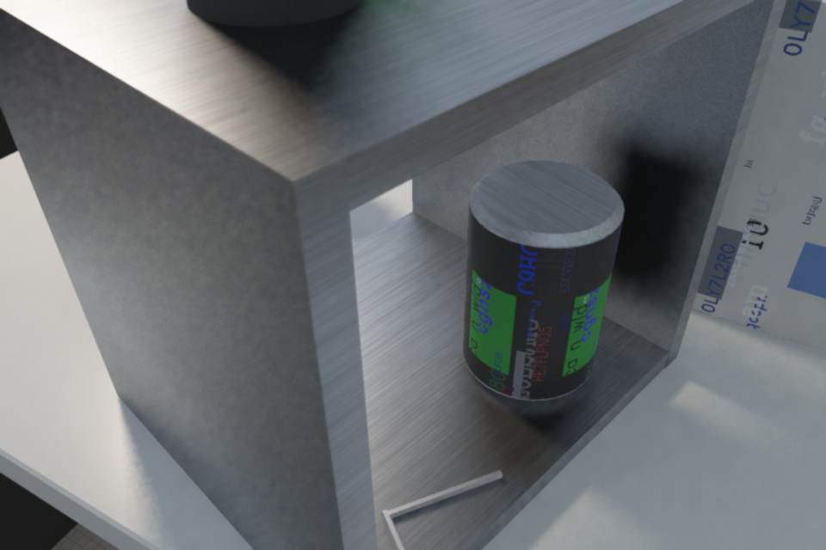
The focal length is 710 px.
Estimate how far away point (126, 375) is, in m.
0.364
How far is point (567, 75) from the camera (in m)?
0.202
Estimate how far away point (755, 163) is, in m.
0.388
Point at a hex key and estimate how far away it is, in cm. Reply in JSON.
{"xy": [428, 501], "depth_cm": 33.2}
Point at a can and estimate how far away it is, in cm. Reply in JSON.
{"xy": [538, 276], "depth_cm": 32.6}
